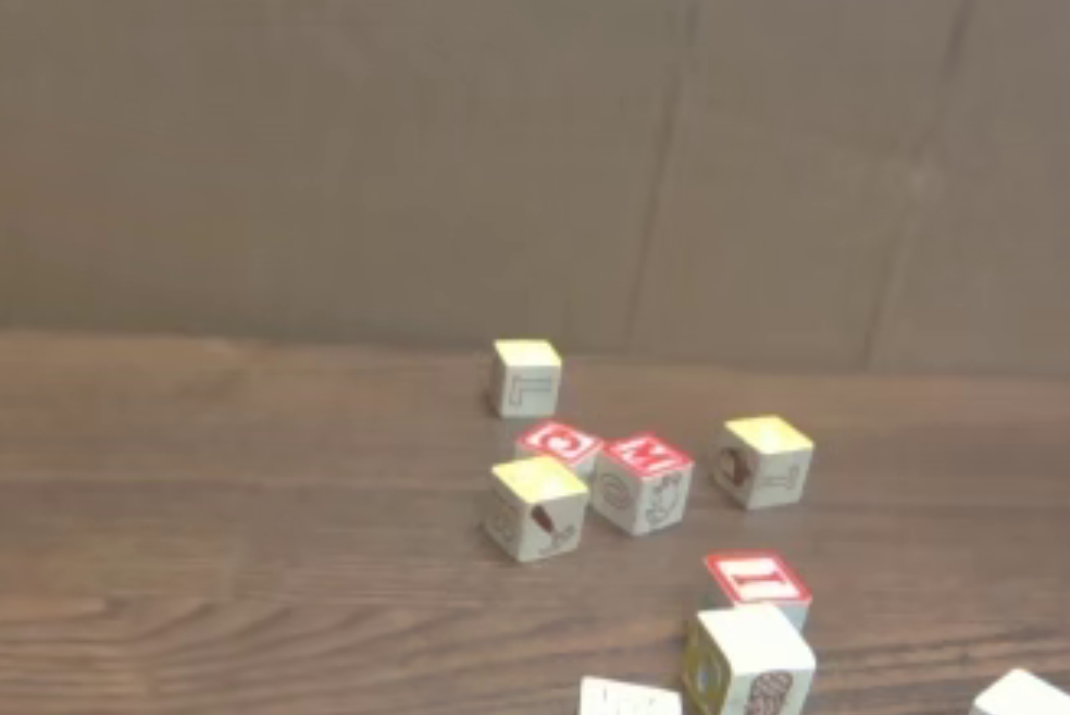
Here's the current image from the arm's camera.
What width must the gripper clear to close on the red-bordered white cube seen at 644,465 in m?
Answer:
0.039 m
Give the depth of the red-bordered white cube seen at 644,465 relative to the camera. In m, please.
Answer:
0.447 m
